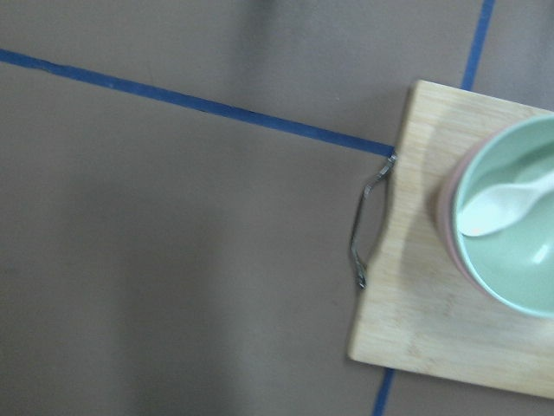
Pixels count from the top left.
> Tell me the distance from the viewpoint to pixel x=22, y=107. Answer in millimetres. Digits only.
329
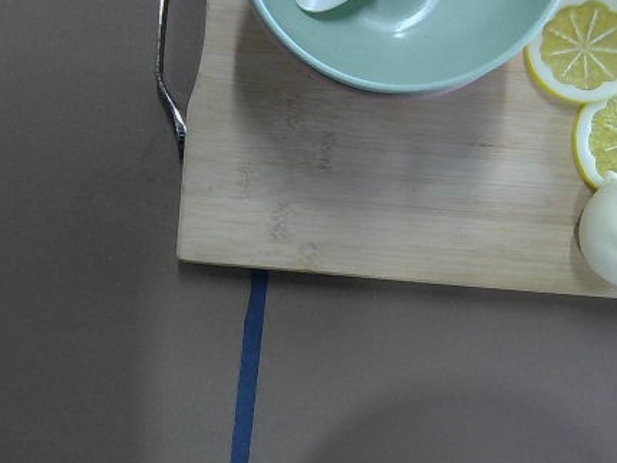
> Tell me the distance from the viewpoint to pixel x=247, y=455. Answer in millimetres. Digits only.
348
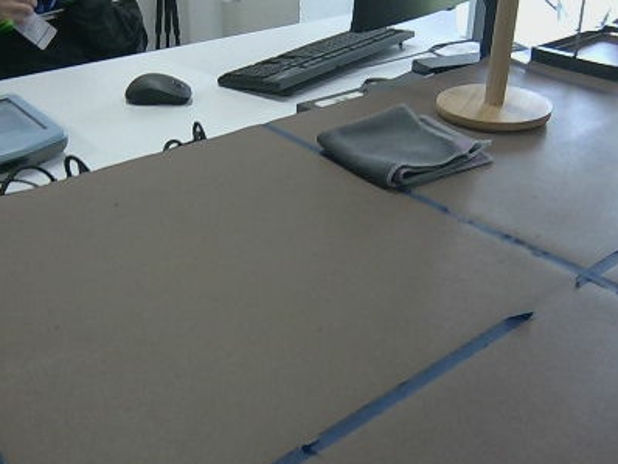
> Tell me the distance from the viewpoint to pixel x=362, y=230. Answer in millimetres. Digits only.
580
